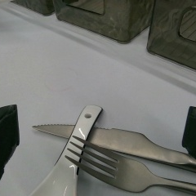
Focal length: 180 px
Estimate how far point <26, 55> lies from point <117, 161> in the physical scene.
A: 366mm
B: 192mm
B
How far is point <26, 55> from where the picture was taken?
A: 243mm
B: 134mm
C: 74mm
A
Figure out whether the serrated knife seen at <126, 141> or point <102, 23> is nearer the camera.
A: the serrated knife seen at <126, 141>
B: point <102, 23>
A
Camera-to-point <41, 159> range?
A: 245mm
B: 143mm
B
